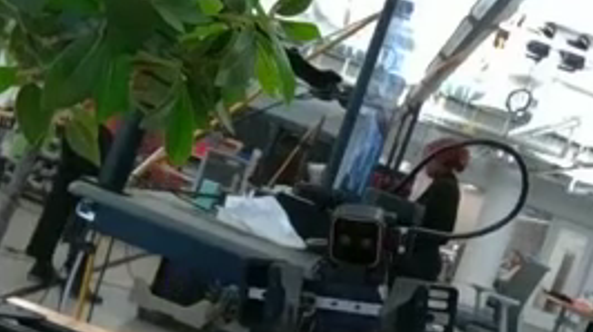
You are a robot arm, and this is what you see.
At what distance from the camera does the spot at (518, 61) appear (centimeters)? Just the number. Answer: 442
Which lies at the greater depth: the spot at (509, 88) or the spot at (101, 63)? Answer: spot at (509, 88)
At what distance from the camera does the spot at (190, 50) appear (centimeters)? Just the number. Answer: 43
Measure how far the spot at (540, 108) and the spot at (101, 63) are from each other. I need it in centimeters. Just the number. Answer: 431
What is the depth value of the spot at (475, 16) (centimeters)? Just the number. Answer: 413
